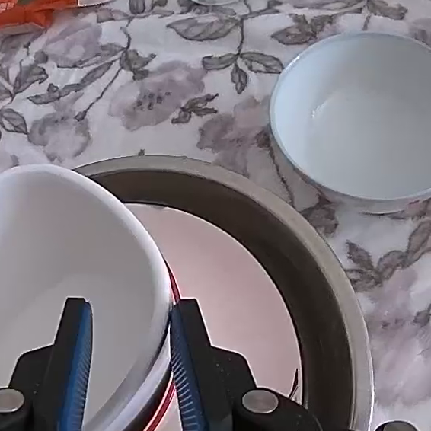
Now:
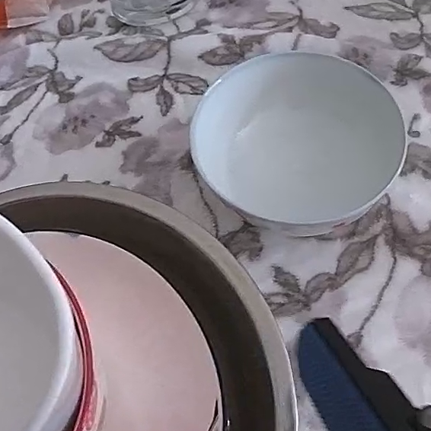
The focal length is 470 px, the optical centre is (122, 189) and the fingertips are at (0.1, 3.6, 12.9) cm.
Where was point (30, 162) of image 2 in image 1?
[105, 138]
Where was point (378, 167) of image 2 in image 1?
out of view
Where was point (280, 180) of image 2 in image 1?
[358, 158]
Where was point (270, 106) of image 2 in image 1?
[345, 86]
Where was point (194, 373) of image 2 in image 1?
[275, 345]
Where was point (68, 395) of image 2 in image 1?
[159, 366]
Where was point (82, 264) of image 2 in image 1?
[167, 236]
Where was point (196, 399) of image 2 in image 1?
[276, 370]
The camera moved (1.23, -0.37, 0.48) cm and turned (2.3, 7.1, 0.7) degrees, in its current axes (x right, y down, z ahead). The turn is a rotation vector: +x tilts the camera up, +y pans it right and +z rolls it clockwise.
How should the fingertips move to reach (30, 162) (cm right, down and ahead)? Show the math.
Match in image 1: (105, 138)
Lens distortion: too large to triangulate
Depth by eye ≈ 34.2 cm
Right of the camera ≈ -6.9 cm
Down from the camera ≈ -2.0 cm
Offset = (right, down, depth) - fingertips = (-6.9, -2.0, 34.2) - (0.1, 3.6, 12.9) = (-7.0, -5.6, 21.3) cm
If I closed now, would that point be between the fingertips? no
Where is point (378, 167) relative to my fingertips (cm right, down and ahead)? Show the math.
Match in image 1: out of view, so can't triangulate
Depth by eye ≈ 21.5 cm
Right of the camera ≈ 13.1 cm
Down from the camera ≈ -1.1 cm
Offset = (right, down, depth) - fingertips = (13.1, -1.1, 21.5) - (0.1, 3.6, 12.9) = (13.0, -4.7, 8.6) cm
If I closed now, would that point be between the fingertips? no
